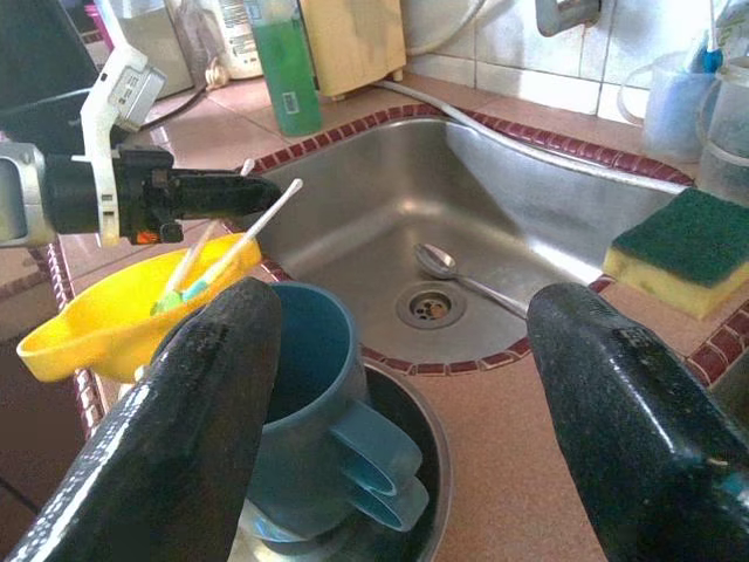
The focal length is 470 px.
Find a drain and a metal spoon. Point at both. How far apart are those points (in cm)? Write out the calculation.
Drain: pixel (430, 305), depth ≈ 57.1 cm
Metal spoon: pixel (435, 260), depth ≈ 61.1 cm
Gap in the image plane ≈ 5.6 cm
Depth gap = 61.1 - 57.1 = 4.0 cm
Straight-line distance = √(gap in the image plane² + depth gap²) = √(5.6² + 4.0²) = 6.9 cm
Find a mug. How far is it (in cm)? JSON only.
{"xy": [334, 459], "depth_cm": 17.1}
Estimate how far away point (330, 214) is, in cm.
64.9
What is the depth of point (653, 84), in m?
0.417
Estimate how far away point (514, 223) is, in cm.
59.3
